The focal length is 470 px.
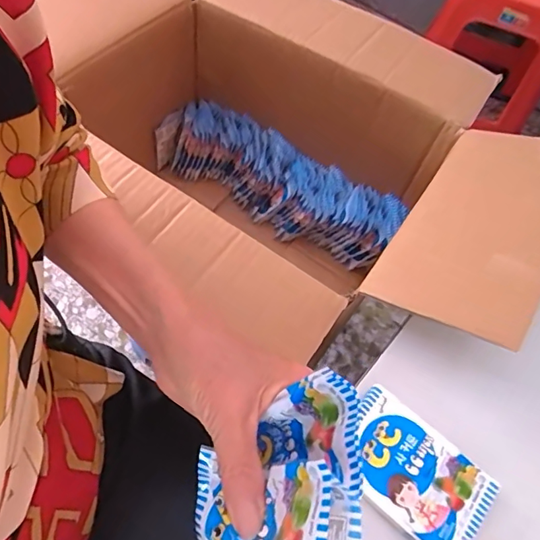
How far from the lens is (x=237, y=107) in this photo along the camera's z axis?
0.669 metres

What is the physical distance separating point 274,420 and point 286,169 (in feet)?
1.517

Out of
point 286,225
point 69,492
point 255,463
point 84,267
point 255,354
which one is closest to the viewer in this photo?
point 255,463

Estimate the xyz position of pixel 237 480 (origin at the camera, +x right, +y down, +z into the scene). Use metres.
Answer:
(-0.016, 0.101, 0.235)

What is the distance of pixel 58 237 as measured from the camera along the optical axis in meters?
0.324

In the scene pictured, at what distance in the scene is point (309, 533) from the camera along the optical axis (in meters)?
0.191

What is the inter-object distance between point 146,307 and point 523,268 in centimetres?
29.2

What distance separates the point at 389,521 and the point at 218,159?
1.747ft

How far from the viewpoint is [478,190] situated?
1.476ft

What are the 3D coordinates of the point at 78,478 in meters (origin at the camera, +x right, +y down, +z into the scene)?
(-0.157, 0.168, 0.384)

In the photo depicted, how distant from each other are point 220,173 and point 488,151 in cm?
39.1

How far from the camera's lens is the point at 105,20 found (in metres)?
0.606

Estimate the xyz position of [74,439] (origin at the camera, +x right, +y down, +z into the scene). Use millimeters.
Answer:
(-163, 140, 388)

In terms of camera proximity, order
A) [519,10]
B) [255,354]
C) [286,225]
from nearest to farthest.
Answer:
[255,354] → [286,225] → [519,10]

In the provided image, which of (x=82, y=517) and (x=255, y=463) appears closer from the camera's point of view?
(x=255, y=463)

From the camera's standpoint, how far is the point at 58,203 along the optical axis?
12.65 inches

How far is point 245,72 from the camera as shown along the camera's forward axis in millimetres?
604

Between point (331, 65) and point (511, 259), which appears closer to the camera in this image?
point (511, 259)

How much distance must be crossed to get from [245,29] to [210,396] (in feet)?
1.549

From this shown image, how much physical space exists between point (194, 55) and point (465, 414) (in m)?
0.534

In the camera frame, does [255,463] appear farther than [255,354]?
No

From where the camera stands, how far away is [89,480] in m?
0.392

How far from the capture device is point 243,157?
27.05 inches
